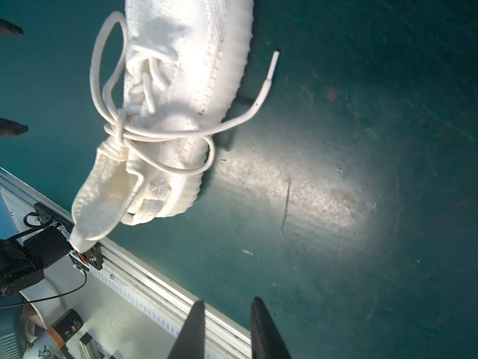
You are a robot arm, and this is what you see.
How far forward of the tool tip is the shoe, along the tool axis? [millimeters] 108 millimetres
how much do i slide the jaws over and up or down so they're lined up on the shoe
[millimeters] left: 23 millimetres, then up: 96 millimetres
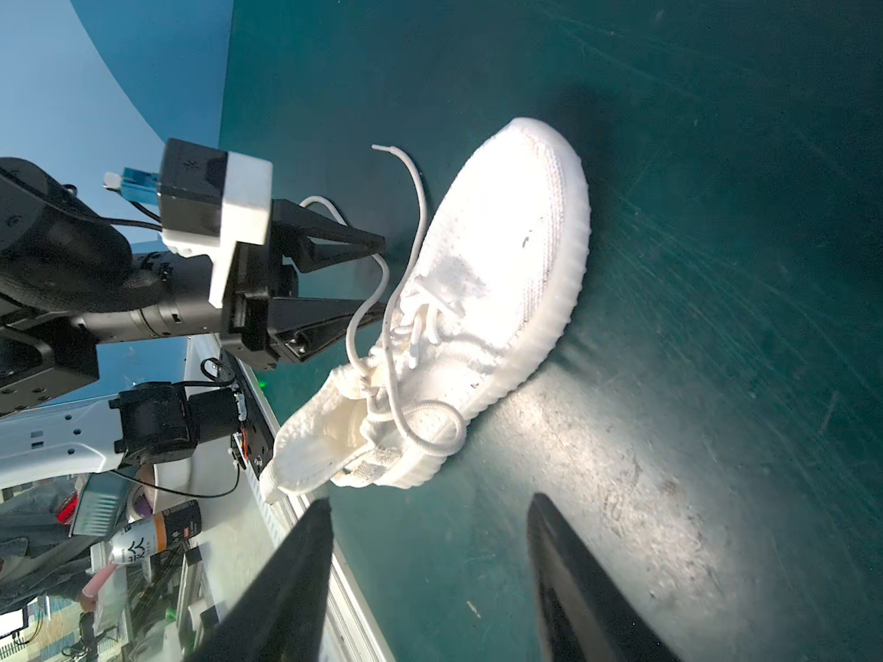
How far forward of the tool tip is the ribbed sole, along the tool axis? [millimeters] 106 millimetres
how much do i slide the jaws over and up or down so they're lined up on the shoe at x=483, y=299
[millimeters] right: 33 millimetres, then up: 4 millimetres
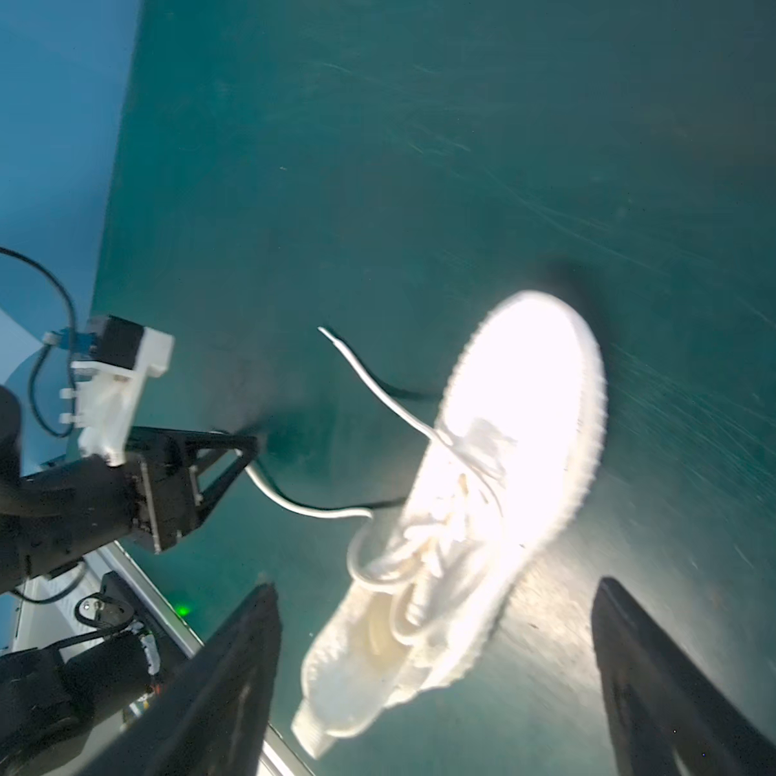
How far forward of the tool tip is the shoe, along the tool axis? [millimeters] 122 millimetres
